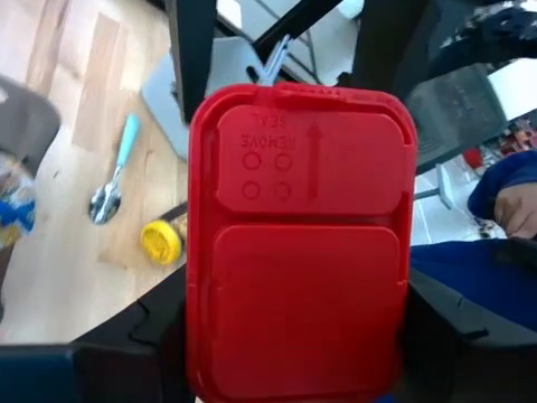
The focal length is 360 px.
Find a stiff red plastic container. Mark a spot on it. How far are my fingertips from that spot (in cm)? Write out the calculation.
Where the fingertips would meet: pixel (286, 268), depth ≈ 11.0 cm
Stiff red plastic container: pixel (302, 149), depth ≈ 7.0 cm
Ahead = object depth - fingertip depth = 7.0 - 11.0 = -4.0 cm
Right of the fingertips ≈ 0.0 cm
Down from the fingertips ≈ -3.0 cm
Straight-line distance = sqrt(ahead^2 + right^2 + down^2) = sqrt((-4.0)^2 + 0.0^2 + (-3.0)^2) = 5.0 cm
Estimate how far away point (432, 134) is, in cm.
191.0
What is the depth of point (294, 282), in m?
0.07
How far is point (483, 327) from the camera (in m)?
0.06
